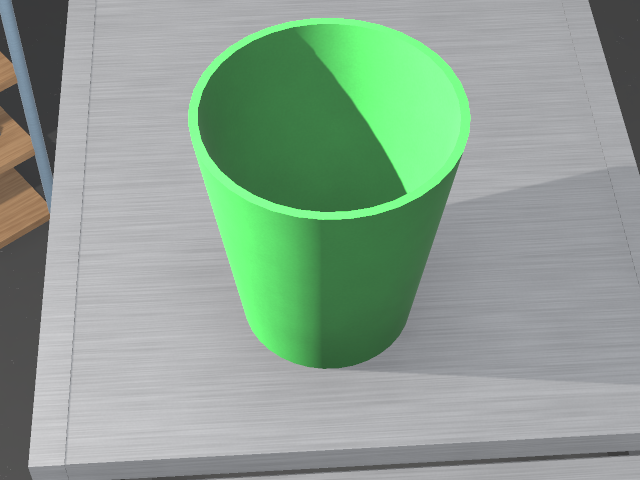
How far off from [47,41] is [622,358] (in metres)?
2.417

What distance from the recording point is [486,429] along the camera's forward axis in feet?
1.502

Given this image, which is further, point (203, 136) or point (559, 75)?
point (559, 75)

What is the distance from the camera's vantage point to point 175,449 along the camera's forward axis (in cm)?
45.3

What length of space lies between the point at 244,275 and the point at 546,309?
0.122 m

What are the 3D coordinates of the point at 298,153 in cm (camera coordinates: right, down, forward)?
(-0.8, -3.2, 47.9)

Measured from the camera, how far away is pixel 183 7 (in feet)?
1.964

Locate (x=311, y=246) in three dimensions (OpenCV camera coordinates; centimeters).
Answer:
(-0.3, 0.2, 40.2)

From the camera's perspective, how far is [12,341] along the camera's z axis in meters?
2.265

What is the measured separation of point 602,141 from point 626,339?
0.329ft

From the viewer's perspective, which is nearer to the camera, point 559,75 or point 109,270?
point 109,270

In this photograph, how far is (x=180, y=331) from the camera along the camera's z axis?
19.06 inches

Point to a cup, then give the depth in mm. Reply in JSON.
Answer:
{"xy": [328, 153], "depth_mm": 481}

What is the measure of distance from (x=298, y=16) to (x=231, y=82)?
0.165 meters

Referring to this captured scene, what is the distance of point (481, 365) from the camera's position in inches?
18.70

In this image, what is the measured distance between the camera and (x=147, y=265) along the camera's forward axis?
504 millimetres

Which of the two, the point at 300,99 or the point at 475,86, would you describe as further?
the point at 475,86

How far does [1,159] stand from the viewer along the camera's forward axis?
7.463 ft
